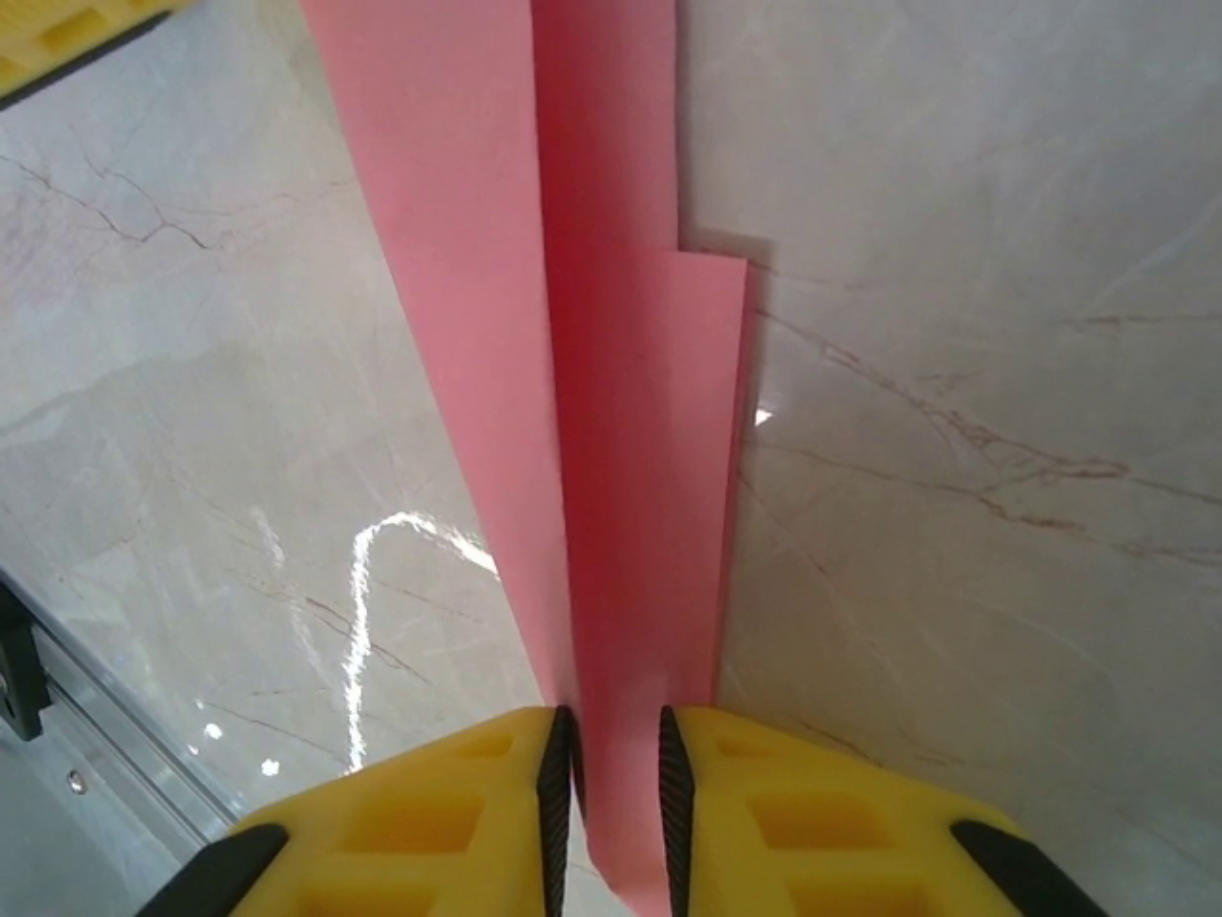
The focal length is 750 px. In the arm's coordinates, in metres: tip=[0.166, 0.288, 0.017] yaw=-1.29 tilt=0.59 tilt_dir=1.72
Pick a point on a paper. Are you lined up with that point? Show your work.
Paper: at (510, 123)
Spot straight below the gripper: (638, 717)
Gap right in the picture ~ -0.016 m
Gap up in the picture ~ 0.071 m
Picture right, in the arm's axes = (cos(yaw), sin(yaw)) = (cos(-1.29), sin(-1.29)) = (0.277, -0.961)
Picture up, in the arm's axes = (-sin(yaw), cos(yaw)) = (0.961, 0.277)
Move = gap right * picture right + gap up * picture up = -0.016 * (0.277, -0.961) + 0.071 * (0.961, 0.277) = (0.064, 0.035) m
Target = tip + move = (0.166, 0.288) + (0.064, 0.035) = (0.230, 0.323) m
Distance to move = sqrt(0.064**2 + 0.035**2) = 0.073 m
Lined up (within 0.02 m)? 0.073 >= 0.02, so no
